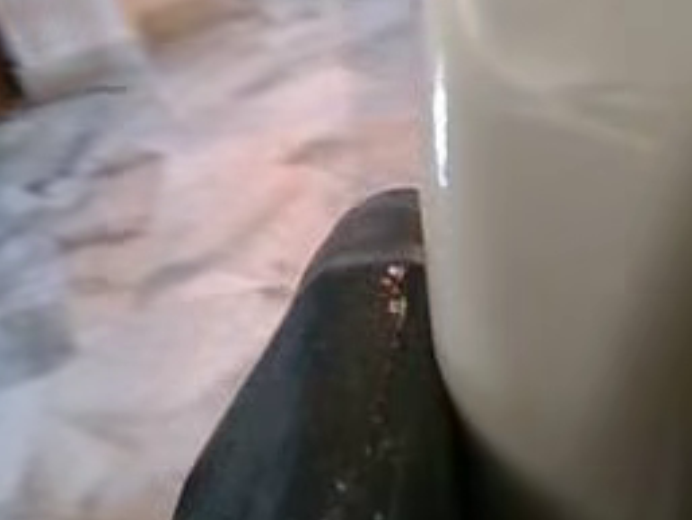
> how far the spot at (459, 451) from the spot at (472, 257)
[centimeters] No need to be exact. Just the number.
1
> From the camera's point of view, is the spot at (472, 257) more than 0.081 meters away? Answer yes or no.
No
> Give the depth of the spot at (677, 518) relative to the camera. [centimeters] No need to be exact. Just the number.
6
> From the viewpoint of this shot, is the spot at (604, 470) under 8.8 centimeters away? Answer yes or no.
Yes
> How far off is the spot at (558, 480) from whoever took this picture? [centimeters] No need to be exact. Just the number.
6
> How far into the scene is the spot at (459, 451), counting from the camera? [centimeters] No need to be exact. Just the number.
6
